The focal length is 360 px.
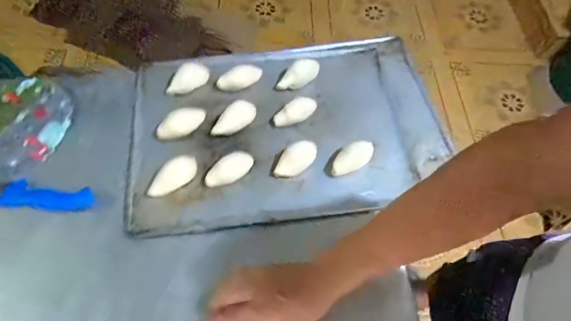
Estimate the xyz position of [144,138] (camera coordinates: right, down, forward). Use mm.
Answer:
(-227, -36, 587)

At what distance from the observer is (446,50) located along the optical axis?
175.4cm

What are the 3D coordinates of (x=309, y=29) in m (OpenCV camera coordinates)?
(0.128, -0.697, 1.940)

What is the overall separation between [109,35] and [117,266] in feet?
5.32

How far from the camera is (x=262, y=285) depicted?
448mm

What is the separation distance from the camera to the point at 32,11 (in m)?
1.71

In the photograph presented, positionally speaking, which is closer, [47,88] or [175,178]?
[175,178]

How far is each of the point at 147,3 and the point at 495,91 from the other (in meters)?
1.73

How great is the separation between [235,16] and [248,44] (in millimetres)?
153

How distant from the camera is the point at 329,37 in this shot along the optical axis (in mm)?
2017

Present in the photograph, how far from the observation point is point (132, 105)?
2.046ft

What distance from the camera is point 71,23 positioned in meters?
1.80

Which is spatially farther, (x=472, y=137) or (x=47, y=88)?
(x=472, y=137)

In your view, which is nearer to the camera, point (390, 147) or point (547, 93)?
point (390, 147)

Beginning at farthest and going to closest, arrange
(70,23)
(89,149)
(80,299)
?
(70,23)
(89,149)
(80,299)

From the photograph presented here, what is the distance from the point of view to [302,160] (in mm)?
573

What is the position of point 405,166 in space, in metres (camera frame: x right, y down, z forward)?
(0.196, 0.009, 0.594)

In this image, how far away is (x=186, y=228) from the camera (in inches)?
20.75

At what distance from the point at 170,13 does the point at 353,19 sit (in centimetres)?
95.7

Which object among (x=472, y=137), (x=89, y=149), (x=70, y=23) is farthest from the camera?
(x=70, y=23)

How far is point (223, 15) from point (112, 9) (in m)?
0.53

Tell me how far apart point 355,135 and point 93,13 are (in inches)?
68.34

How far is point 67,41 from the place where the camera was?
182.5 centimetres
